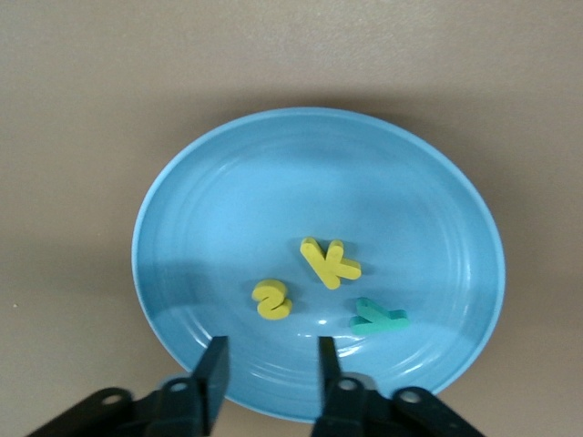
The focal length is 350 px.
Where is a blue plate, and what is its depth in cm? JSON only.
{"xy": [280, 177], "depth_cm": 18.2}
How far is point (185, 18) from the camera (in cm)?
16.4
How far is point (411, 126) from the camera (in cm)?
17.4
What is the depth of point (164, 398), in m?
0.11
